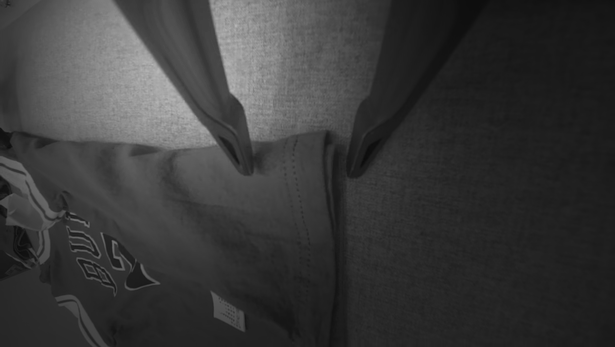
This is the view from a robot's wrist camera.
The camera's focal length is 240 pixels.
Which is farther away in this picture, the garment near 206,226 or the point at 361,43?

That's the garment near 206,226.

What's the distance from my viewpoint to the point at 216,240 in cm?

11.6 cm, roughly.

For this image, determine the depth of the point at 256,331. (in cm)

It's roughly 13.5 cm from the lens.

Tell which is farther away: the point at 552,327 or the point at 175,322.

The point at 175,322 is the more distant one.

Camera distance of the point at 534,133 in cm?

7.2 cm, roughly.

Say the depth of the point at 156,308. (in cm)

Maybe 18.4 cm.

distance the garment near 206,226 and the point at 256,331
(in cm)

Roughly 7.0 cm in a straight line.

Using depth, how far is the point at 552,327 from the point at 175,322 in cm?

About 21.7 cm, straight-line.

